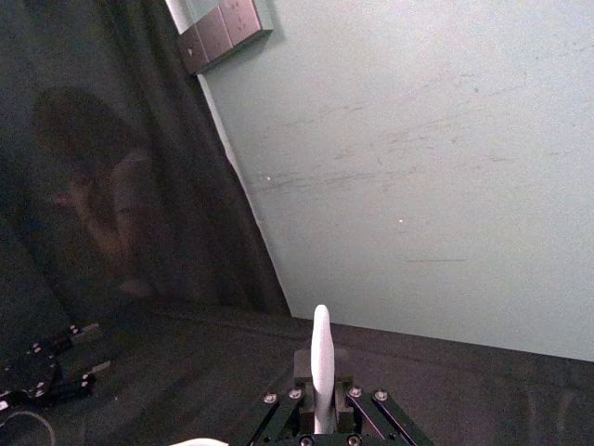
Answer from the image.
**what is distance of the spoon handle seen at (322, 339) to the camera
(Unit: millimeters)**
About 146 millimeters.

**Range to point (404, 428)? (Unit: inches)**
About 4.4 inches.

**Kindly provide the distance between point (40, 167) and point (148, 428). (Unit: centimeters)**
About 61.6 centimeters.

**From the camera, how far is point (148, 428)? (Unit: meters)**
About 0.440 meters.

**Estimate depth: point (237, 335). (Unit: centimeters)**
About 58.5 centimeters.

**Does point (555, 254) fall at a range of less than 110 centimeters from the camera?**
Yes.

